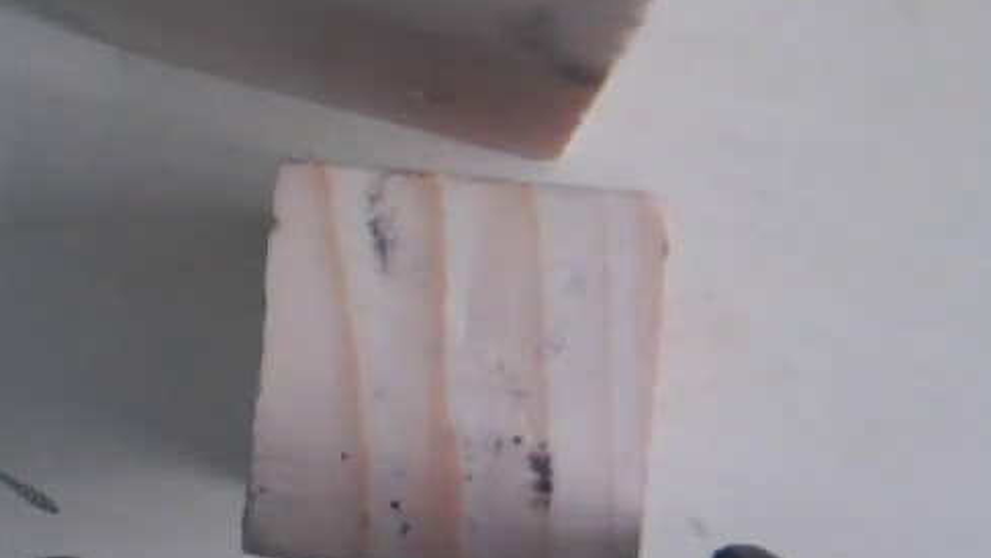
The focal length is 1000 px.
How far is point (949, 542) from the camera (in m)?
0.17
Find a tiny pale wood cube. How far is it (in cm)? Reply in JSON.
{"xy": [456, 411], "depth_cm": 12.5}
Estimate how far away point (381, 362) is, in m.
0.12
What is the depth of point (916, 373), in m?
0.17
